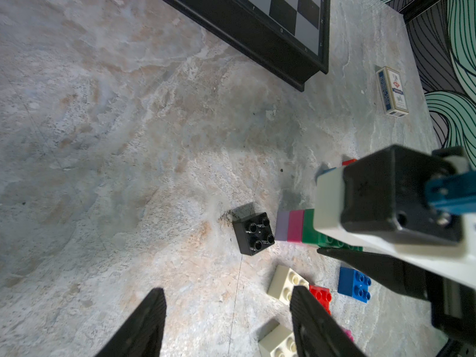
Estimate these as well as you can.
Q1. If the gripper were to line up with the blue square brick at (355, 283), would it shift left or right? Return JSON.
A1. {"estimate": "right"}

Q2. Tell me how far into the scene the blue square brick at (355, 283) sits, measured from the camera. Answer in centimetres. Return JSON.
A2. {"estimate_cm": 25.2}

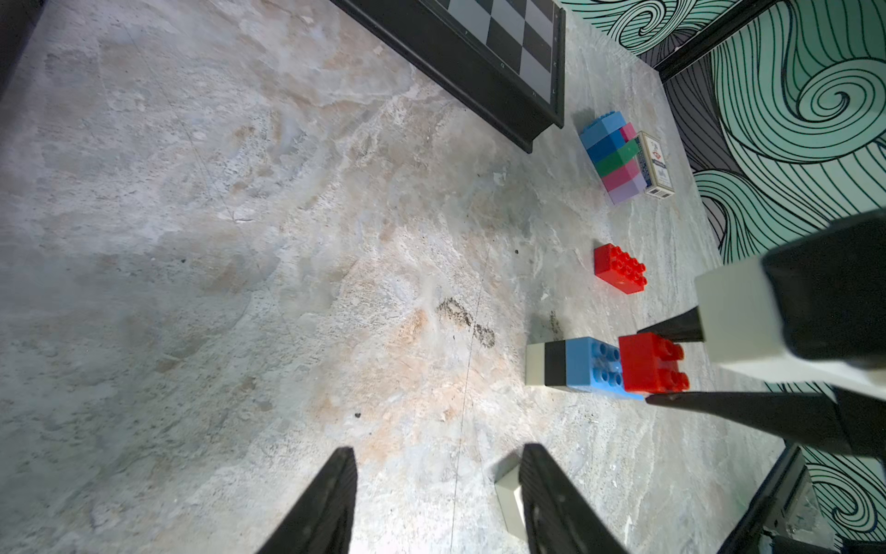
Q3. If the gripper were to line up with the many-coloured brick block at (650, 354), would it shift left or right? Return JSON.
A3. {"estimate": "right"}

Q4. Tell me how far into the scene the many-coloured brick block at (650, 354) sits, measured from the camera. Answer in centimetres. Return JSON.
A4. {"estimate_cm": 20.2}

